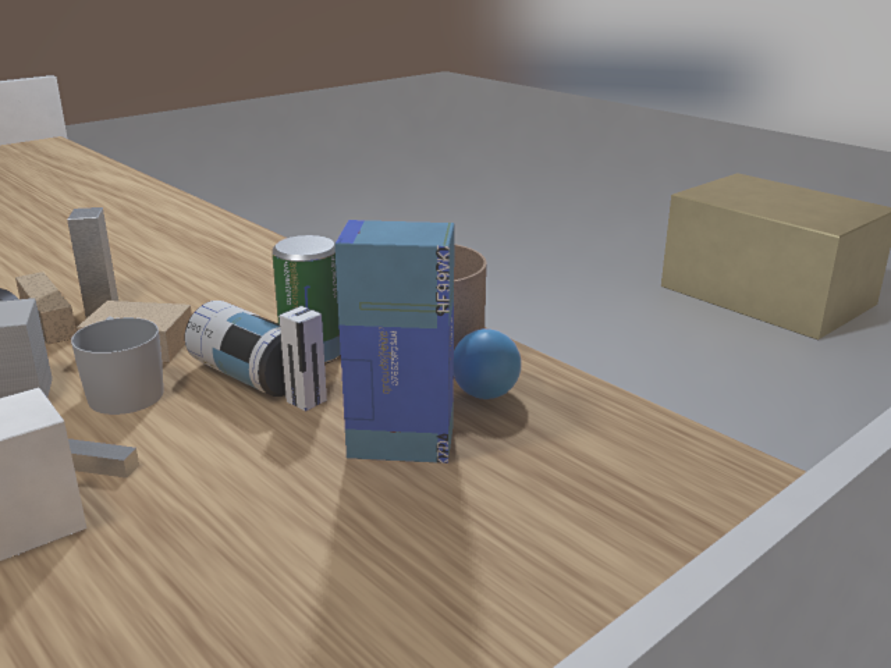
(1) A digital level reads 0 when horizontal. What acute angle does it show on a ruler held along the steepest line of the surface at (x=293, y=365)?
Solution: Approx. 90°
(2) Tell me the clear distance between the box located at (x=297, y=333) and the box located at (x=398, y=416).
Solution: Approx. 5.3 centimeters
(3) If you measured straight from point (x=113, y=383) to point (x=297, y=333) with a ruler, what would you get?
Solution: Approx. 17.6 centimeters
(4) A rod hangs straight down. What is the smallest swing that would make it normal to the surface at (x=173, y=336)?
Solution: Approx. 89°
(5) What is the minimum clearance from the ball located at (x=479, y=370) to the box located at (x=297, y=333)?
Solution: Approx. 12.0 centimeters
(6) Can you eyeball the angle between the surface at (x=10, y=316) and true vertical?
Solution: Approx. 90°
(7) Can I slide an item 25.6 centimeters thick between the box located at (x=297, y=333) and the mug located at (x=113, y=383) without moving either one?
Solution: No
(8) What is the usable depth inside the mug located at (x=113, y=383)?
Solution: Approx. 6.0 centimeters
